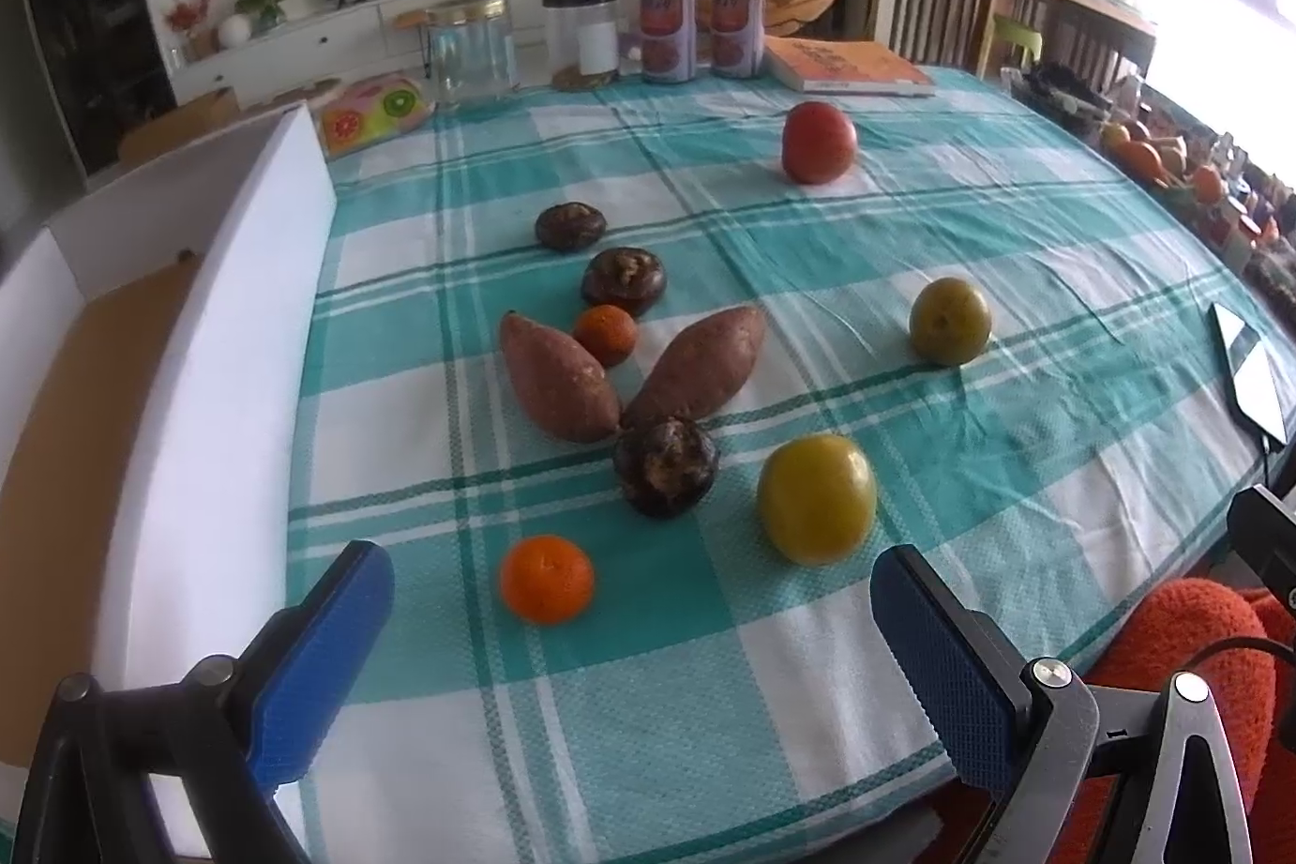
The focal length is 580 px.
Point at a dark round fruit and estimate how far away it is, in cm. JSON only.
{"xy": [664, 462], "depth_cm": 23.0}
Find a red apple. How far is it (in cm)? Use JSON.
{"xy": [821, 144], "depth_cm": 39.3}
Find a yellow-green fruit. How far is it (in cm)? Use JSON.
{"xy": [815, 499], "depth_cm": 19.8}
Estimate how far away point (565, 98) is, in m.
0.571
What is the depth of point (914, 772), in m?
0.159
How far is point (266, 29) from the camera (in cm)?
203.6
